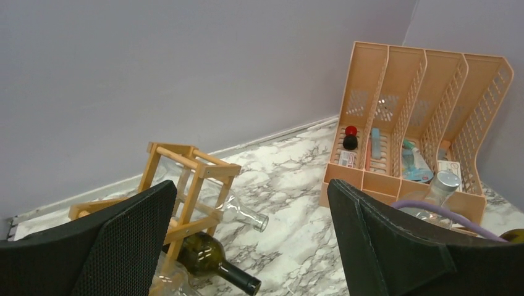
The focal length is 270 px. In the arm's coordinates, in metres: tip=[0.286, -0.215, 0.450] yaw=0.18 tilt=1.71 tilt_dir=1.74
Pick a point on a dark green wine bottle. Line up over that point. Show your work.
Dark green wine bottle: pixel (202, 255)
Going straight down, the gripper lands: below the image
Gap right in the image ≈ -0.103 m
Gap up in the image ≈ 0.126 m
Image right, in the arm's axes = (cos(yaw), sin(yaw)) = (cos(0.18), sin(0.18)) = (0.984, 0.179)
Image up, in the arm's axes = (-sin(yaw), cos(yaw)) = (-0.179, 0.984)
Move = gap right * image right + gap up * image up = -0.103 * (0.984, 0.179) + 0.126 * (-0.179, 0.984) = (-0.124, 0.106) m
New position = tip + move = (0.286, -0.215) + (-0.124, 0.106) = (0.162, -0.109) m
Distance to move = sqrt((-0.124)^2 + 0.106^2) = 0.163 m
Lined up before the move (within 0.02 m)? 0.163 >= 0.02, so no
